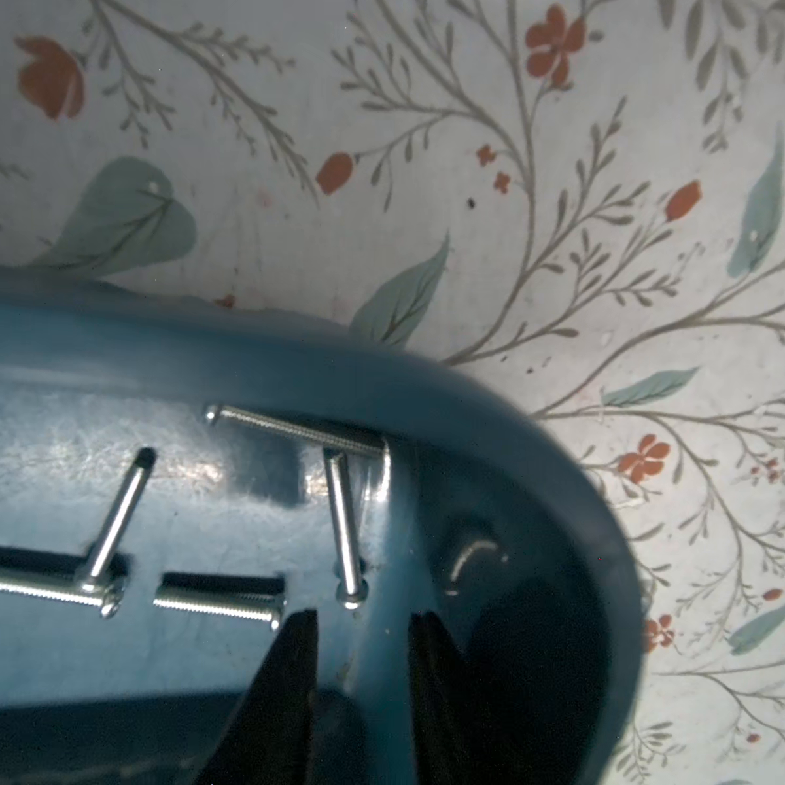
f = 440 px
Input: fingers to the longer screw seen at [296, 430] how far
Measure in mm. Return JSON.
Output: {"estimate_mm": 45}
